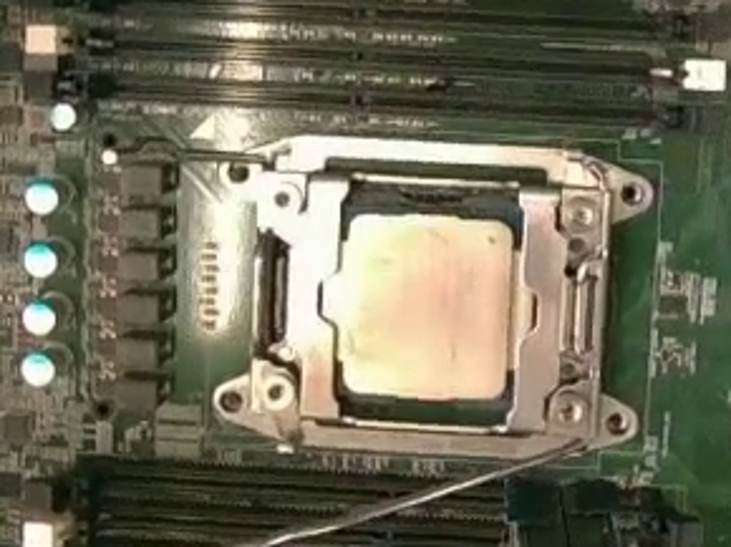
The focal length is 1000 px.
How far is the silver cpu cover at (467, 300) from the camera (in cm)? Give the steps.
True span ≈ 8.2 cm
Edges: (259, 287), (607, 309)
Span in the image = √((607 − 259)² + (309 − 287)²) = 349 px
Distance from the camera = focal length × true span ÷ span in the image = 1000 × 8.2 ÷ 349 = 23.5 cm
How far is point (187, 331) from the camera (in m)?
0.24
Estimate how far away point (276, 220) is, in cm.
23.6
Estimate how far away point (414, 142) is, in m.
0.24
